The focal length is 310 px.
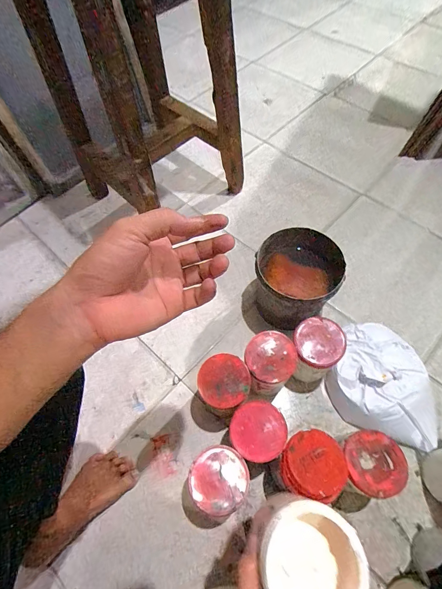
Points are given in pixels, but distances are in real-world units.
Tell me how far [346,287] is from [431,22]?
1.697 m

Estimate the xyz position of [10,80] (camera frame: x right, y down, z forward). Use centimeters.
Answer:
(-53.6, -54.3, 79.3)

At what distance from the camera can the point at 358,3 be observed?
1.614 metres

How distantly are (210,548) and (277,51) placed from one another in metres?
1.863

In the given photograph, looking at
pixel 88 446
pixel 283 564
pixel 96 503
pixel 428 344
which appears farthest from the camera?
pixel 428 344

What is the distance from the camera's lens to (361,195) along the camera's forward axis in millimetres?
1002

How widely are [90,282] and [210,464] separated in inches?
16.42

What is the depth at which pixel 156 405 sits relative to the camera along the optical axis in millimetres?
712

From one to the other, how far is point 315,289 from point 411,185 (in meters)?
0.601

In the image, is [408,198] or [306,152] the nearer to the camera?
[408,198]

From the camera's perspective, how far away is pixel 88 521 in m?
0.593

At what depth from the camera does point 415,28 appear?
156.8 centimetres

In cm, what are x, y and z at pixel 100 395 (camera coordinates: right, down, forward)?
(-28.1, 23.5, 72.5)

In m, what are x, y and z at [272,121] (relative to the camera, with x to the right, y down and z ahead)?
(0.199, -0.666, 1.202)

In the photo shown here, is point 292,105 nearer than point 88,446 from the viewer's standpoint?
No

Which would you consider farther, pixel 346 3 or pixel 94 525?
pixel 346 3

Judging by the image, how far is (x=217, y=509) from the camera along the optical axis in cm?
48.8

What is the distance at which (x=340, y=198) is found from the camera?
1003mm

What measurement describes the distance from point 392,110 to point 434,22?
84.5cm

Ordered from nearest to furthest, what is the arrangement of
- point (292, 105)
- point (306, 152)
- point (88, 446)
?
point (88, 446) < point (306, 152) < point (292, 105)

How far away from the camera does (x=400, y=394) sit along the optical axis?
63.4 cm

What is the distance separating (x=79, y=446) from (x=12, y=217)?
73.0cm

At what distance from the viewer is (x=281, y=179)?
1.044 m
